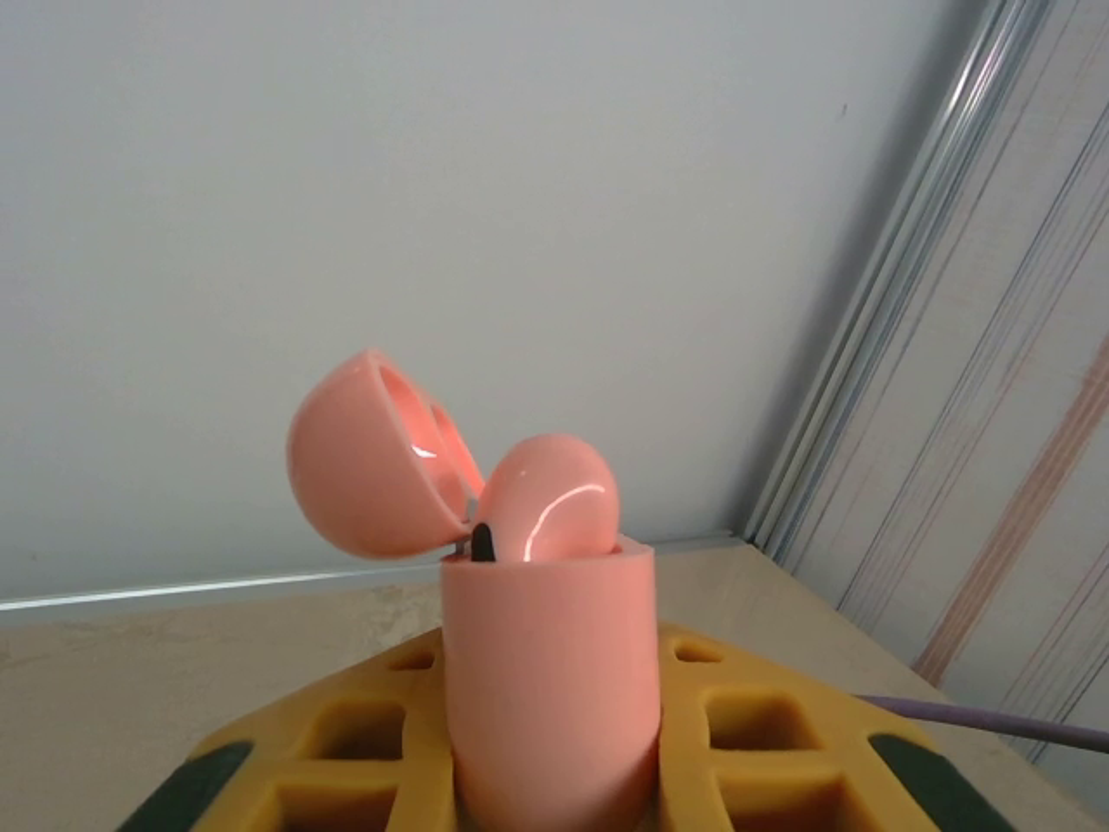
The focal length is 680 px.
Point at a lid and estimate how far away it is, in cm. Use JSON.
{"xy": [383, 468], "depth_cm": 7.4}
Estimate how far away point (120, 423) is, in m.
0.516
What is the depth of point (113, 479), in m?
0.531
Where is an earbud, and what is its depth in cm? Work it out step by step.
Position in the image: (548, 503)
Opposite edges: (479, 501), (618, 494)
Span in pixels = √((618 - 479)² + (501 - 494)²) = 139 px
Real span ≈ 1.5 cm
Distance from the camera = focal length · real span / span in pixels = 680 · 1.5 / 139 = 7.3 cm
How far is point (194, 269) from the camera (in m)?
0.495
